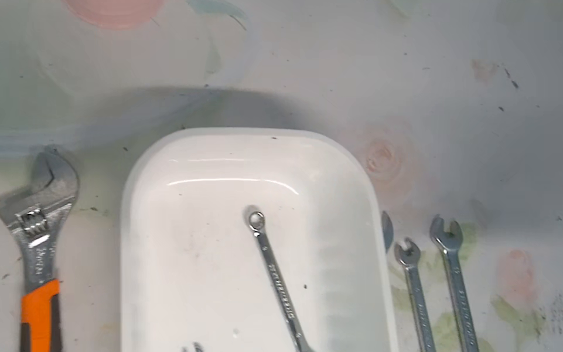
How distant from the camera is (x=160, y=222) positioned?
0.278 m

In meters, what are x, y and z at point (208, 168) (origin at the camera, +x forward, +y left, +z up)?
(0.287, 0.056, 0.005)

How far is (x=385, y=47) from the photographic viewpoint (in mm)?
392

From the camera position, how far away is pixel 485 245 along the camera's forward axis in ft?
1.280

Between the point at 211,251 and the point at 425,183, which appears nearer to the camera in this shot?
the point at 211,251

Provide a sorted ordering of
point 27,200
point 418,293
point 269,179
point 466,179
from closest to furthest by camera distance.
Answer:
point 27,200 → point 269,179 → point 418,293 → point 466,179

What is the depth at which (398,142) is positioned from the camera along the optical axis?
37.5 centimetres

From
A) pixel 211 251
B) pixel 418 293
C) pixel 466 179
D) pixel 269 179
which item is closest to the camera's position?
pixel 211 251

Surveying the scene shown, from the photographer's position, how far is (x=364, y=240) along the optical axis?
0.277 meters

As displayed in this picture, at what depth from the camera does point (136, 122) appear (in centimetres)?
28.5

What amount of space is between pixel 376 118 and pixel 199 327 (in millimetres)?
224

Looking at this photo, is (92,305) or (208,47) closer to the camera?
(92,305)

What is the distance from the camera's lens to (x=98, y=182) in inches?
10.47

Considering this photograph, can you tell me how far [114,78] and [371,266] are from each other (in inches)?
8.72

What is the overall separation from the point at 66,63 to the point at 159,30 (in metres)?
0.078

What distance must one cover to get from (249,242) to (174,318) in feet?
0.248

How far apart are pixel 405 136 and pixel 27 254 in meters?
0.319

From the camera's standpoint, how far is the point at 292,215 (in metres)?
0.322

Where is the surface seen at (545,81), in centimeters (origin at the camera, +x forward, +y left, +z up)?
(45.9, -25.4, 8.9)

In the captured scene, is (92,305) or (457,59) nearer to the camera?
(92,305)

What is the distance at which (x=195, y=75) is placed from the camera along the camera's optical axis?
31.1cm

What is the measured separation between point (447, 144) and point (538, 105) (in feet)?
0.387

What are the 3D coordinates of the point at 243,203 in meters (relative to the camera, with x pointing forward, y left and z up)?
(0.306, 0.032, -0.020)
